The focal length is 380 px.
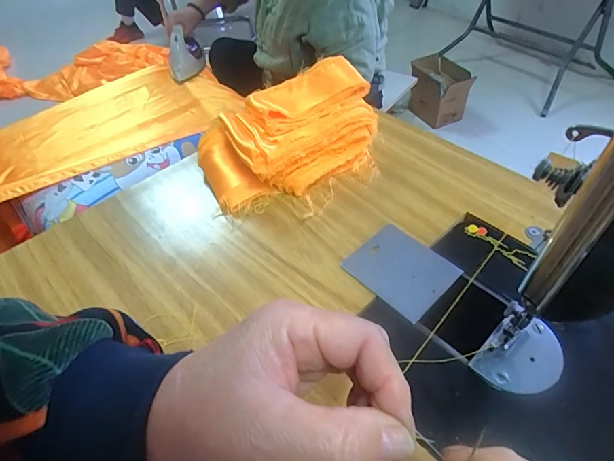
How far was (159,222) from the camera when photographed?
34.6cm

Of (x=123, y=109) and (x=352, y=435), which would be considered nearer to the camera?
(x=352, y=435)

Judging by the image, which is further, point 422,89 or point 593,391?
point 422,89

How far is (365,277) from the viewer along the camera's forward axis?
0.960 ft

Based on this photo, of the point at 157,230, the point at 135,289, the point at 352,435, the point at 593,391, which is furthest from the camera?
the point at 157,230

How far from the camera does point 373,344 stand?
15.3cm

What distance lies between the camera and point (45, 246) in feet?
1.096

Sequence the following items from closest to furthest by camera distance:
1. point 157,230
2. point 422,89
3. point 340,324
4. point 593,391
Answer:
point 340,324
point 593,391
point 157,230
point 422,89

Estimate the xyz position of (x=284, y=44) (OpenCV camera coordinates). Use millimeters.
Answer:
(-59, -501, 1025)

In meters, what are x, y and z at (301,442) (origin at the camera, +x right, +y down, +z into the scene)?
(-0.002, 0.074, 0.133)

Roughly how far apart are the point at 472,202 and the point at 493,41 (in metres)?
2.124

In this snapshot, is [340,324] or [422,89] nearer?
[340,324]

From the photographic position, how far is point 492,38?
2.025m

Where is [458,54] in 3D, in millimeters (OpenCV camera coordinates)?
(825, -957, 2067)

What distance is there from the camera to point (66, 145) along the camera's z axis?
987 mm

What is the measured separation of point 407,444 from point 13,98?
8.959 feet

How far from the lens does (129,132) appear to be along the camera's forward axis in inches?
38.72

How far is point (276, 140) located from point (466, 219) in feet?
0.596

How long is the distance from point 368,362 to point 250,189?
235 mm

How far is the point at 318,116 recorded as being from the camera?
0.365 meters

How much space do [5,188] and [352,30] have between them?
34.03 inches

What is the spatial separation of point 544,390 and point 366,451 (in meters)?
0.163

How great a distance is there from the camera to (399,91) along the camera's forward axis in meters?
1.455
